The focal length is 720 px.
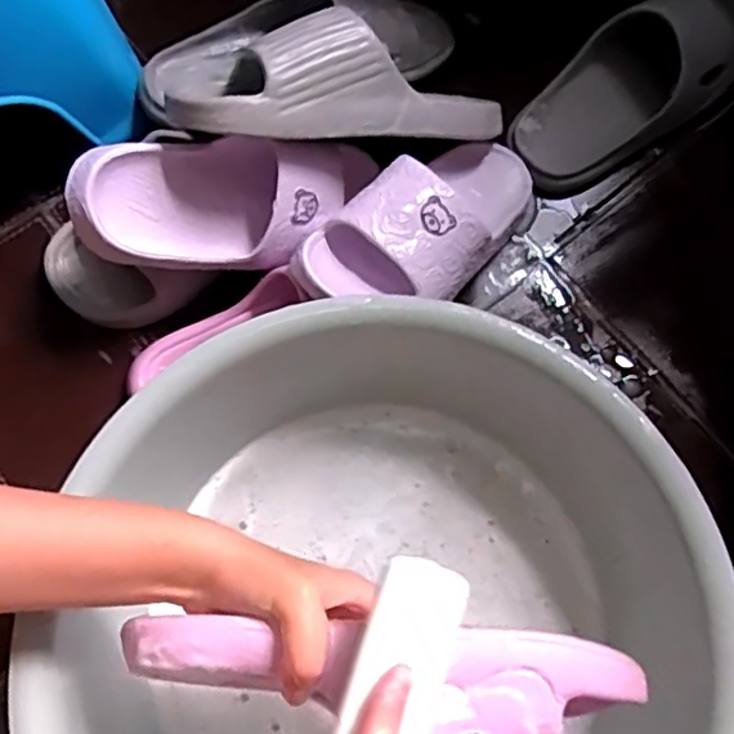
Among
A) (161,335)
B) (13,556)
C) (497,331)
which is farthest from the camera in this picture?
(161,335)

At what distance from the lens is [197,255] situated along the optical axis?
528 millimetres

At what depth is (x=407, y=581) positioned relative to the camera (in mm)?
299

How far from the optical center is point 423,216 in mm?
506

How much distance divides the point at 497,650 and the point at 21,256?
0.493 m

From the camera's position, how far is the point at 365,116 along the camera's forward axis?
0.514 m

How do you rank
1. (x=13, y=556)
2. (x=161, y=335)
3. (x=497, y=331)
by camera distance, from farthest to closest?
1. (x=161, y=335)
2. (x=497, y=331)
3. (x=13, y=556)

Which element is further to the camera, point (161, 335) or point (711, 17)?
point (711, 17)

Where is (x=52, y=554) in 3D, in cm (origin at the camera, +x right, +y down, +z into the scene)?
(-14.0, 8.3, 32.2)

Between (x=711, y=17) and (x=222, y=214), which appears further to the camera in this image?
(x=711, y=17)

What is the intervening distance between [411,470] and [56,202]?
0.379m

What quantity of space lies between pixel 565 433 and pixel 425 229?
176mm

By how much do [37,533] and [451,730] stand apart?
20.2 cm

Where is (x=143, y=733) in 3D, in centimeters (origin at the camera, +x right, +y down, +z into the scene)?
(-13.2, 21.7, 42.9)

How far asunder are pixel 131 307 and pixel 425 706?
1.293 feet

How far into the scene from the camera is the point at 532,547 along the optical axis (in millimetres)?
525

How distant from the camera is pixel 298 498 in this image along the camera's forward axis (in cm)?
53.4

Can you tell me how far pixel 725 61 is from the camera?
635 millimetres

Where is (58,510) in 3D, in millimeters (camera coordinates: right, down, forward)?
(-143, 67, 336)

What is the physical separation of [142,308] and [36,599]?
28.5 centimetres

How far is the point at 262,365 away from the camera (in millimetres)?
449

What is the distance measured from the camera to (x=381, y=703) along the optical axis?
10.76 inches

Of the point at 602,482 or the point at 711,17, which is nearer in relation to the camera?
the point at 602,482
